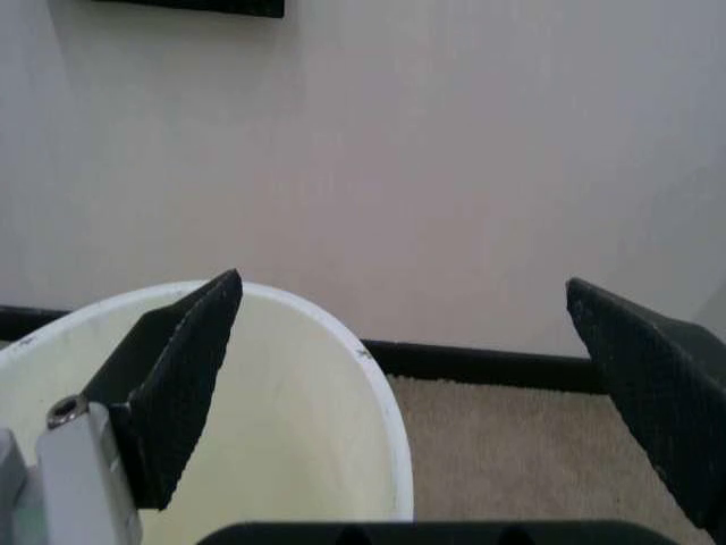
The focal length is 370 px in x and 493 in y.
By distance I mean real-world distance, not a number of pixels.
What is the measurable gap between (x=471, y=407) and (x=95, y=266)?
623mm

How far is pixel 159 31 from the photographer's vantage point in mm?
456

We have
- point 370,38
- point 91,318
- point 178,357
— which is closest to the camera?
point 178,357

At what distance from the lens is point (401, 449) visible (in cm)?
20.4

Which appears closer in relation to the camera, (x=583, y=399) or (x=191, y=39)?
(x=191, y=39)

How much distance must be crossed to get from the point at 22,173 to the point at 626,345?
71.4 cm

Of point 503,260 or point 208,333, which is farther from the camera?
point 503,260

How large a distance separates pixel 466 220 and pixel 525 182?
0.09 metres

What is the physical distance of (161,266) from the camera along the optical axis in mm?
576

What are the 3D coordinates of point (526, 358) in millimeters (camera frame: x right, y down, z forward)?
(280, 107, 610)

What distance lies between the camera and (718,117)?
0.46 m

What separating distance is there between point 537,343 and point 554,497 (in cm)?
18.0

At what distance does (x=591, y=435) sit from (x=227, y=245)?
602mm

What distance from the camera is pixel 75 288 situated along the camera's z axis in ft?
1.96

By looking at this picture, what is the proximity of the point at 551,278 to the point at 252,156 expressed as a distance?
0.46 m

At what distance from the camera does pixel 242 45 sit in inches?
18.04

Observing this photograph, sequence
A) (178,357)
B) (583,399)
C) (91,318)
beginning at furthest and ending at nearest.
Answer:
(583,399)
(91,318)
(178,357)

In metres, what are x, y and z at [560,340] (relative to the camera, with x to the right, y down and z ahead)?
(0.330, 0.083, 0.597)

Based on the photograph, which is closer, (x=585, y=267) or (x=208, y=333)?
(x=208, y=333)

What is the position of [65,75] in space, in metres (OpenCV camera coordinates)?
(-0.383, -0.192, 0.478)

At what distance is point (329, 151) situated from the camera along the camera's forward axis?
0.50 m

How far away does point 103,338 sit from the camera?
0.26m

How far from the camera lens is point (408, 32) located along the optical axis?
1.463ft
